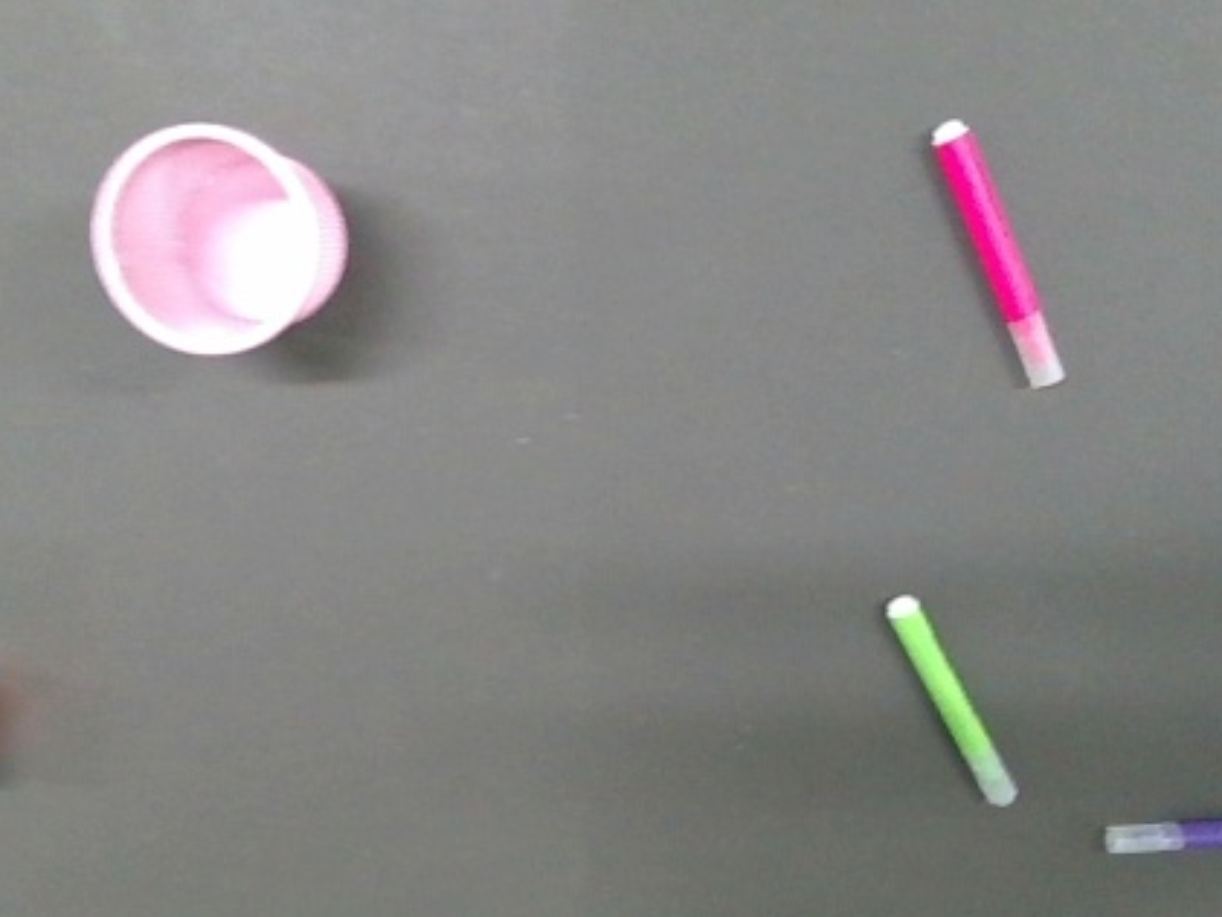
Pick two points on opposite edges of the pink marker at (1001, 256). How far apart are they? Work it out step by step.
Real span: about 13.4 cm
Edges: (947, 122), (1052, 383)
Span in the image = sqrt((1052 - 947)^2 + (383 - 122)^2) = 281 px
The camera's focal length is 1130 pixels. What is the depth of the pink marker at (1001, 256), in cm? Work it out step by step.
Distance from the camera = focal length * real span / span in the image = 1130 * 13.4 / 281 = 53.9 cm
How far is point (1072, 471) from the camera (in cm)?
56.0
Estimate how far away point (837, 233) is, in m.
0.532
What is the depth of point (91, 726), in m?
0.632
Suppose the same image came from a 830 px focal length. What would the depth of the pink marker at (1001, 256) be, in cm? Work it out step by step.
Distance from the camera = focal length * real span / span in the image = 830 * 13.4 / 281 = 39.6 cm
